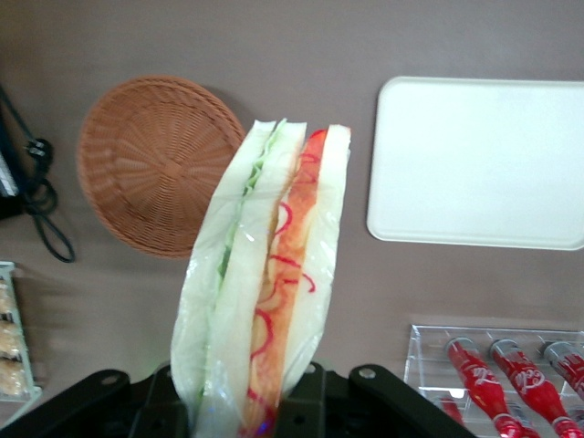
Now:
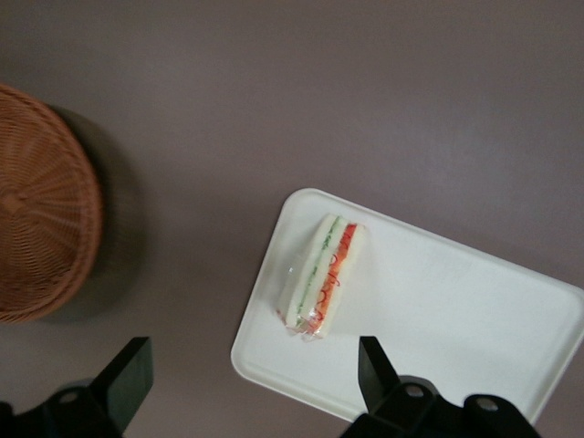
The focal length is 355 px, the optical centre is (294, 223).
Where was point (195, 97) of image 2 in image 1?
[288, 37]
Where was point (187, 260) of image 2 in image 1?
hidden
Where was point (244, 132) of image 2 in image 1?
[333, 52]
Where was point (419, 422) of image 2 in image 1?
on the gripper
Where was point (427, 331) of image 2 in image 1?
[509, 157]
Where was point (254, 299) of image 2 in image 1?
[373, 178]
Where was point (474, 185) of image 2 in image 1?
[519, 32]
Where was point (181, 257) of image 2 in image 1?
hidden
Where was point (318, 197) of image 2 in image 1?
[403, 83]
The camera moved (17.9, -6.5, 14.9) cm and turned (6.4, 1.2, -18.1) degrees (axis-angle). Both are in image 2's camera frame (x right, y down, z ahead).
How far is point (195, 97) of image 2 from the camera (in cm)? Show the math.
Match in image 1: (288, 37)
Lens distortion: small
With the camera's turn undone = (288, 37) rotated by (-6.4, -1.2, 18.1) degrees = (330, 90)
Disparity in x = 330 − 195 = 135 px
Pixels from centre = 330 − 294 = 36 px
Depth = (focal length × move right − pixels from centre × move ahead) ÷ disparity = (355 × 17.9 − 36 × 14.9) ÷ 135 = (6354.5 − 536.4) ÷ 135 = 5818.1 ÷ 135 = 43.1 cm
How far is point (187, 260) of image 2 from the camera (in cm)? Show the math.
Match in image 1: hidden, so can't triangulate
Depth ≈ 45.8 cm
